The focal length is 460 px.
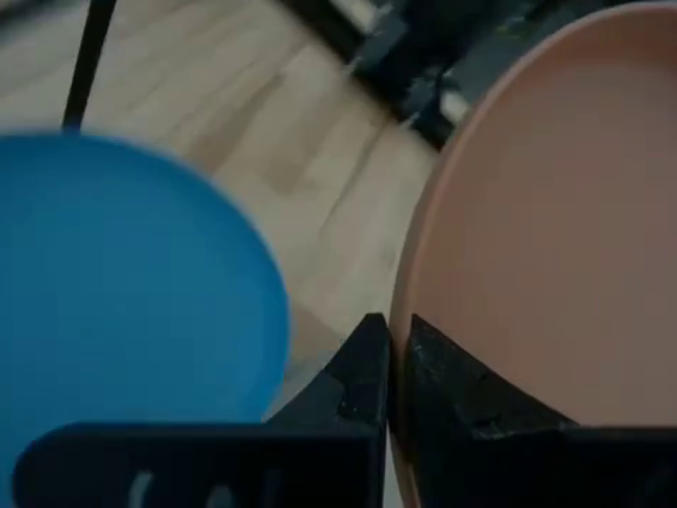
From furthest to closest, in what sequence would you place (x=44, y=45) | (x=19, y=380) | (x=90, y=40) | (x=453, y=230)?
(x=44, y=45) > (x=90, y=40) > (x=19, y=380) > (x=453, y=230)

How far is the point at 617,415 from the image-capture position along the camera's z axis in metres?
0.147

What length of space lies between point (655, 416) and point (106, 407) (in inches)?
9.02

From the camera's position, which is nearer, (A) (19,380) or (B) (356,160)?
(A) (19,380)

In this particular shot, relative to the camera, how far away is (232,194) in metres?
0.423

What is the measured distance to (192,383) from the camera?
247mm

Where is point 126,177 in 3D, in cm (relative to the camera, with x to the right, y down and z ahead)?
(-12.7, -4.6, 27.8)

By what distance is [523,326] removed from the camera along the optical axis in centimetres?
13.5

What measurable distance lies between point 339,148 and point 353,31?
0.216 meters

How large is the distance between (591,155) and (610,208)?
1.9cm

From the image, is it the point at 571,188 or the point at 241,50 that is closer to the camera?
the point at 571,188

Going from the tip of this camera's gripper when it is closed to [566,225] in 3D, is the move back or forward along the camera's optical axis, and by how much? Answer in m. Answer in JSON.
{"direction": "forward", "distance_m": 0.031}

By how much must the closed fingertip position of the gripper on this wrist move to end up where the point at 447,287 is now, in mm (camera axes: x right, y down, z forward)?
(15, -11, 12)

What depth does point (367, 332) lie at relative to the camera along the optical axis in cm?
9.2

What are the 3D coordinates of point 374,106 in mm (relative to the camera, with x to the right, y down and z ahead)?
(50, -204, 631)

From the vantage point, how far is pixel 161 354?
0.244m

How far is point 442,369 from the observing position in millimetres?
74

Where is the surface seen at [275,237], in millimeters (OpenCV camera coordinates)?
(-58, -15, 432)

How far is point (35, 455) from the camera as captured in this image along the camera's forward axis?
0.114ft

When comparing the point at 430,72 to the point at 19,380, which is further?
the point at 430,72

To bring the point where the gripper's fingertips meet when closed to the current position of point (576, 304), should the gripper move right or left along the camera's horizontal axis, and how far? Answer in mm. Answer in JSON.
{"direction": "right", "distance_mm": 62}

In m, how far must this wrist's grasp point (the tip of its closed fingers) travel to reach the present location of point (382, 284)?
0.382

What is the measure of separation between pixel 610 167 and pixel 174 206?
241 millimetres

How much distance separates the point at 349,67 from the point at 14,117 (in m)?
0.417

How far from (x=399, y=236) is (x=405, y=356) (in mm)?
459

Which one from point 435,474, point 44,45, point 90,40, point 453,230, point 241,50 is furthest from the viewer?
point 241,50

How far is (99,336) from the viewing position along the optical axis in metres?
0.228
